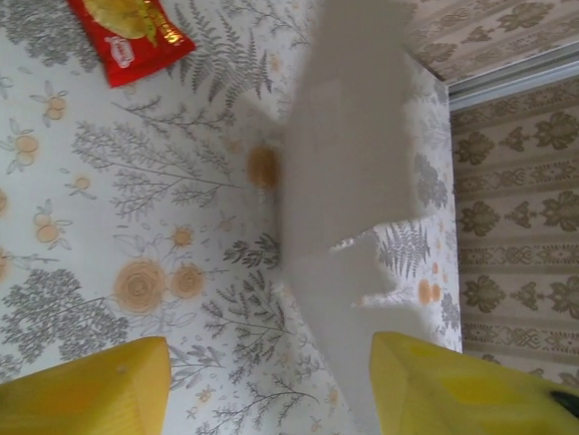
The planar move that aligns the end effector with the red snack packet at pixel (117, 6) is 4.5 inches left and 3.3 inches up.
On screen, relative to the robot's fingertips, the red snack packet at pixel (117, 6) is higher.
